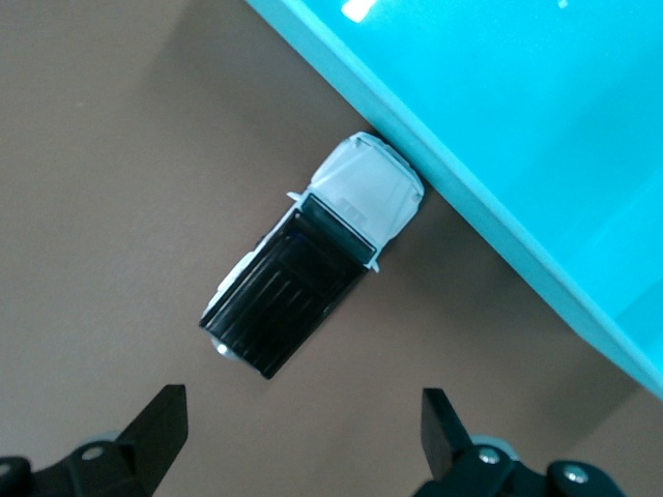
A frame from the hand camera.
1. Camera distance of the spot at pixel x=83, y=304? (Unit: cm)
Approximately 23.0 cm
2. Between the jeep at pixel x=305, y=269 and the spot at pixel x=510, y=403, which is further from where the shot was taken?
The spot at pixel x=510, y=403
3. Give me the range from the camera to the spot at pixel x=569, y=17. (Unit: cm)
Approximately 20.8 cm
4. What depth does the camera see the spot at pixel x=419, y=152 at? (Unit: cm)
Approximately 15.5 cm
